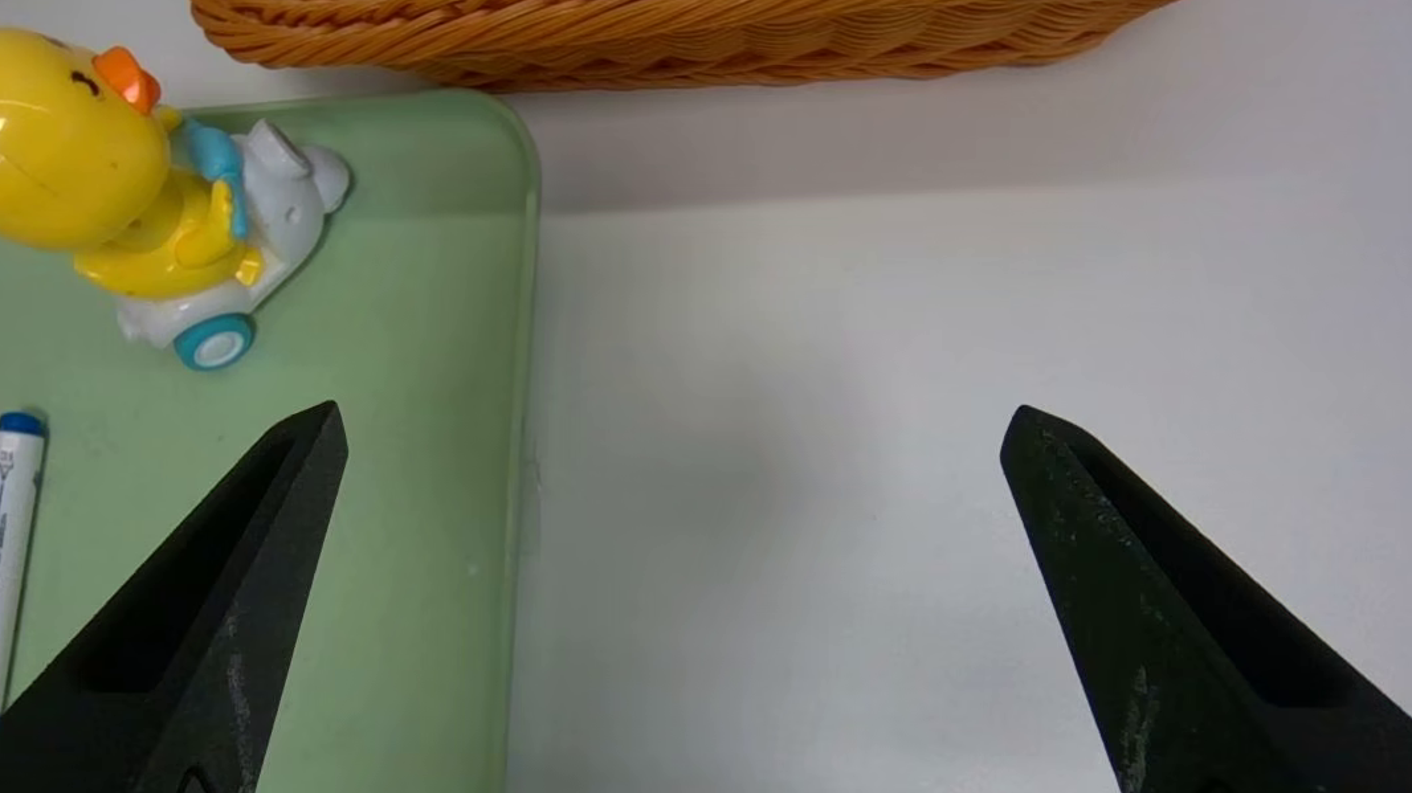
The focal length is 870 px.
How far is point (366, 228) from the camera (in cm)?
30.4
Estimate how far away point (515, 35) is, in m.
0.210
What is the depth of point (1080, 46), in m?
0.251
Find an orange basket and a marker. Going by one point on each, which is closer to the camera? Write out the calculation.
Orange basket: pixel (480, 39), depth ≈ 21.2 cm
Marker: pixel (15, 442), depth ≈ 30.1 cm
Depths: 21.2 < 30.1
Closer to the camera: orange basket
